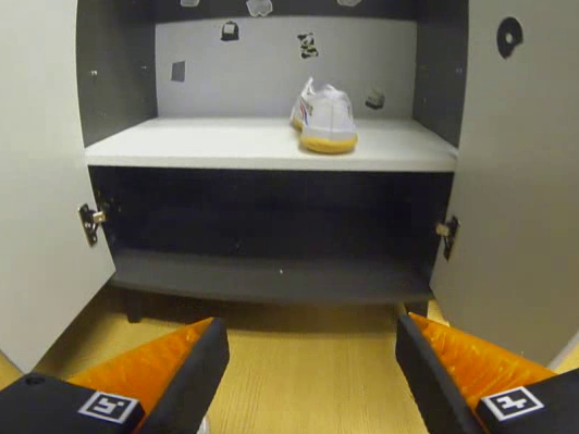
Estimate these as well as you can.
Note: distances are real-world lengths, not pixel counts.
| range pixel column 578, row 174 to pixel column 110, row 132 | 0.55 m |
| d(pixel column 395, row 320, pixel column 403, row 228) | 0.18 m |
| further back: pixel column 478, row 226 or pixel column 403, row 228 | Pixel column 403, row 228 |
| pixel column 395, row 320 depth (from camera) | 0.55 m |
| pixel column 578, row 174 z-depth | 0.16 m |
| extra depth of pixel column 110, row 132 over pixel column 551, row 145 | 0.27 m |
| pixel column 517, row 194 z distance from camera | 0.24 m |
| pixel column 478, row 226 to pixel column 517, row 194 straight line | 0.08 m |
